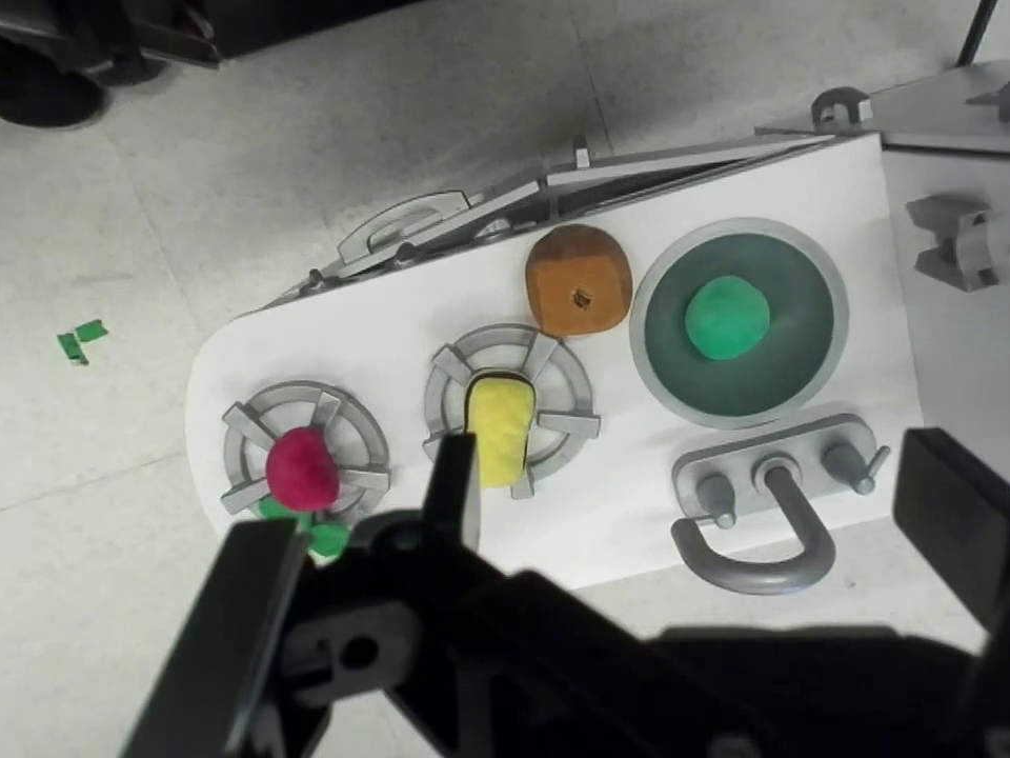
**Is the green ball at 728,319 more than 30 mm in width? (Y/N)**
Y

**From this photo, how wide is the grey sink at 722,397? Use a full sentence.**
From the image, the width of the grey sink at 722,397 is estimated at 6.4 in.

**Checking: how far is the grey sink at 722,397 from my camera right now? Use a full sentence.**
The grey sink at 722,397 has a depth from the camera of 23.4 in.

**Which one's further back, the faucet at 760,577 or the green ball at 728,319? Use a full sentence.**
Of the faucet at 760,577 and the green ball at 728,319, the more distant from the viewpoint is the green ball.

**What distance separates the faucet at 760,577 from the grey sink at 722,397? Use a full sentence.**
Going straight from the faucet at 760,577 to the grey sink at 722,397 covers 6.5 in.

